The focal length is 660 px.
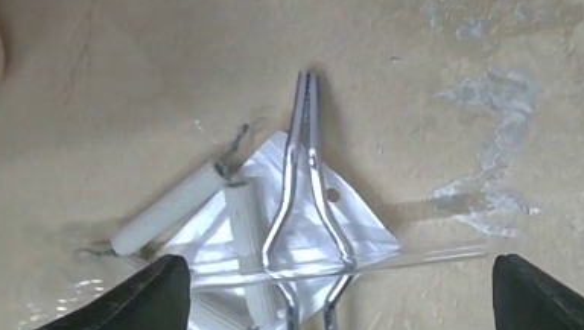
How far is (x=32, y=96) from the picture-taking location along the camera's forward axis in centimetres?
25.7

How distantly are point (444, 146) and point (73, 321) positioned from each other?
0.152 m

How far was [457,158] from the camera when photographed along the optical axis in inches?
8.94

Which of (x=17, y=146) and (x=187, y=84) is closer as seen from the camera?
(x=187, y=84)

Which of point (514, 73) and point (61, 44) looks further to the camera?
point (61, 44)

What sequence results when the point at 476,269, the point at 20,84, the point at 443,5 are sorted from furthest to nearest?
the point at 20,84 > the point at 476,269 > the point at 443,5

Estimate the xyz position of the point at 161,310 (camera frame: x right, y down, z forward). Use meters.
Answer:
(-0.024, 0.028, 0.127)

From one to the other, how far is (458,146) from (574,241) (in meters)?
0.053

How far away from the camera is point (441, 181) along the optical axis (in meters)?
0.230

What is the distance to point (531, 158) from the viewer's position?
8.71 inches

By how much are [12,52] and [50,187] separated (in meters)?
0.052

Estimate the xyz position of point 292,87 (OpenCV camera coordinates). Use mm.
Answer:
(1, -27, 234)

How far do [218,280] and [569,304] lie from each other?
17.0cm

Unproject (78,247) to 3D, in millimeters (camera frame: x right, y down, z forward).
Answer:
(-85, 33, 271)

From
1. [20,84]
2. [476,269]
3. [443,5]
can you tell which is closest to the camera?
[443,5]

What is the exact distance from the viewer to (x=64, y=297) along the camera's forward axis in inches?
10.96

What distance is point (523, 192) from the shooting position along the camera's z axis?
22.5 cm

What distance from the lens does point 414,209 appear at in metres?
0.235

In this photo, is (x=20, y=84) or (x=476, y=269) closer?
(x=476, y=269)

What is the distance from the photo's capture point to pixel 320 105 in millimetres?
233

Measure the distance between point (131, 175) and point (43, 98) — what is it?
0.141ft

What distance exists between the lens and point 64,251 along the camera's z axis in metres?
0.273

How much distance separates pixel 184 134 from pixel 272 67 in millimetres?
42
